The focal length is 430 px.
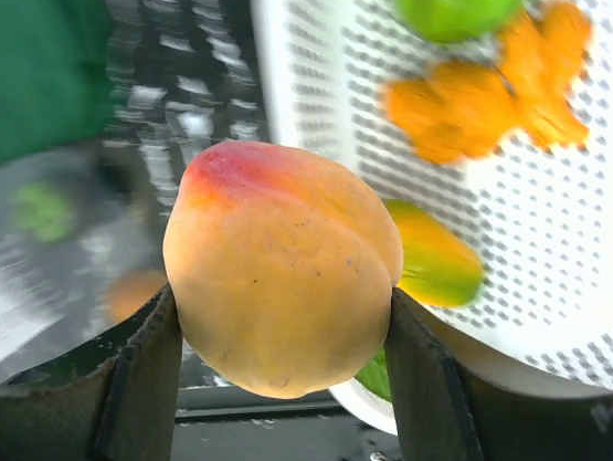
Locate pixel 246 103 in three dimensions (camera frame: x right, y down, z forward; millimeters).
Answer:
(-47, -100, 341)

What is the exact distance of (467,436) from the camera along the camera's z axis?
7.5 centimetres

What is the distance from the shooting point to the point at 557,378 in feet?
0.25

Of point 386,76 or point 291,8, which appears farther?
point 386,76

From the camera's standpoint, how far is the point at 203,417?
45.4 cm

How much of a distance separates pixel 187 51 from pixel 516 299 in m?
0.32

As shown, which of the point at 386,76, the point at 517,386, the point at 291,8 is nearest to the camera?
the point at 517,386

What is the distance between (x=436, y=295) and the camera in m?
0.29

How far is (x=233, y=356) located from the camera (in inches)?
4.58

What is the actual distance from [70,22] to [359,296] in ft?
1.11

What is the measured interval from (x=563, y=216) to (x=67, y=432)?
34.1cm

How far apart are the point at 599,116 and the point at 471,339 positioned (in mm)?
271

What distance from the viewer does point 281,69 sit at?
0.807 feet

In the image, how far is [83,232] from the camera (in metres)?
0.41

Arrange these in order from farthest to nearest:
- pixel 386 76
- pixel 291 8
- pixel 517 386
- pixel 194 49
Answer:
pixel 194 49 > pixel 386 76 > pixel 291 8 > pixel 517 386

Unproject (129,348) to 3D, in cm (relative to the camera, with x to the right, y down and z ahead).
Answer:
(-3.7, 2.5, 8.9)

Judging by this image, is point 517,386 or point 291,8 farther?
point 291,8

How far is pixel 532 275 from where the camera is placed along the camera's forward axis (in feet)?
1.10

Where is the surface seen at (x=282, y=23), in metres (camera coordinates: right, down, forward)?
(-0.014, -0.114, 0.240)

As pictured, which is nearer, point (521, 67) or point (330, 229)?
point (330, 229)

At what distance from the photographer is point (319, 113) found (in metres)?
0.30

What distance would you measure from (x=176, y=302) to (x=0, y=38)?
345mm

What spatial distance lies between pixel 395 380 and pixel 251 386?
42mm
